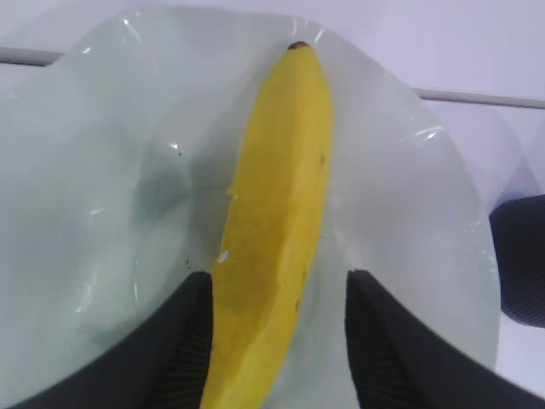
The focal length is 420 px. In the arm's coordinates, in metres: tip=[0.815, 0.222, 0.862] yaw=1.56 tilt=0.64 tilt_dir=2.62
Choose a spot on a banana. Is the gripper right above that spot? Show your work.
Banana: pixel (269, 242)
Going straight down, the gripper lands at: (243, 293)
Error right in the picture ≈ 0.009 m
Error up in the picture ≈ 0.018 m
Picture right, in the arm's axes = (cos(yaw), sin(yaw)) = (cos(1.56), sin(1.56)) = (0.011, 1.000)
Picture up, in the arm's axes = (-sin(yaw), cos(yaw)) = (-1.000, 0.011)
Move = error right × picture right + error up × picture up = 0.009 × (0.011, 1.000) + 0.018 × (-1.000, 0.011) = (-0.018, 0.009) m
Goal = tip + move = (0.815, 0.222) + (-0.018, 0.009) = (0.797, 0.231) m
Distance to move = √((-0.018)² + 0.009²) = 0.02012 m
Lined up (within 0.02 m)? 0.02012 ≥ 0.02, so no
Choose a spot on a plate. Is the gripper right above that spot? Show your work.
Plate: pixel (122, 138)
Going straight down, the gripper lands at: (243, 293)
Error right in the picture ≈ -0.046 m
Error up in the picture ≈ 0.059 m
Picture right, in the arm's axes = (cos(yaw), sin(yaw)) = (cos(1.56), sin(1.56)) = (0.011, 1.000)
Picture up, in the arm's axes = (-sin(yaw), cos(yaw)) = (-1.000, 0.011)
Move = error right × picture right + error up × picture up = -0.046 × (0.011, 1.000) + 0.059 × (-1.000, 0.011) = (-0.060, -0.045) m
Goal = tip + move = (0.815, 0.222) + (-0.060, -0.045) = (0.755, 0.177) m
Distance to move = √((-0.060)² + (-0.045)²) = 0.075 m
Lined up (within 0.02 m)? 0.075 ≥ 0.02, so no
